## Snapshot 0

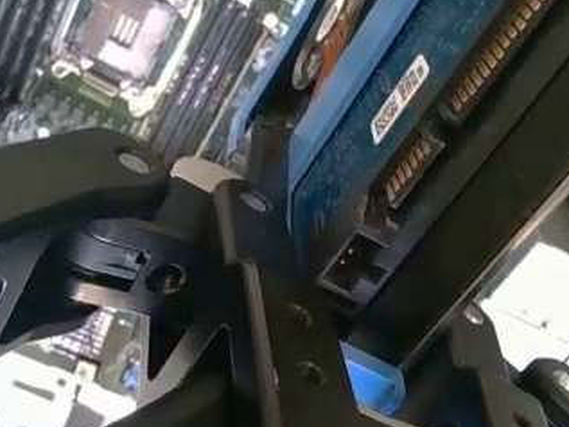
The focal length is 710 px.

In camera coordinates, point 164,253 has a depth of 4.3 inches.
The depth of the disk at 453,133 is 4.2 inches.
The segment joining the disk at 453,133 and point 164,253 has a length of 1.9 inches.
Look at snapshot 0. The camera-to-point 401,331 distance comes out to 4.7 inches.
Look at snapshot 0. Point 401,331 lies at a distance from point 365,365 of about 0.3 inches.
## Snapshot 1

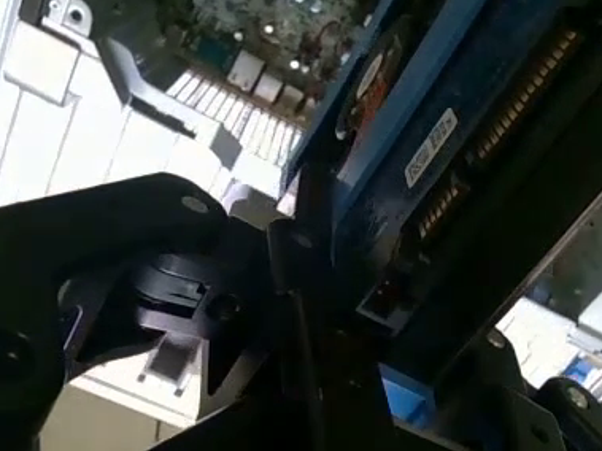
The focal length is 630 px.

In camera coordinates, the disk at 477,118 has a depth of 4.1 inches.
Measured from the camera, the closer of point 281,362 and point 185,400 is point 281,362.
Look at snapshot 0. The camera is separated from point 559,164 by 3.9 inches.
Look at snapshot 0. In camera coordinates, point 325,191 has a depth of 4.9 inches.
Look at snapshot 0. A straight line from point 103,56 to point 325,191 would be 15.5 inches long.
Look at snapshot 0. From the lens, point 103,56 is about 19.0 inches away.
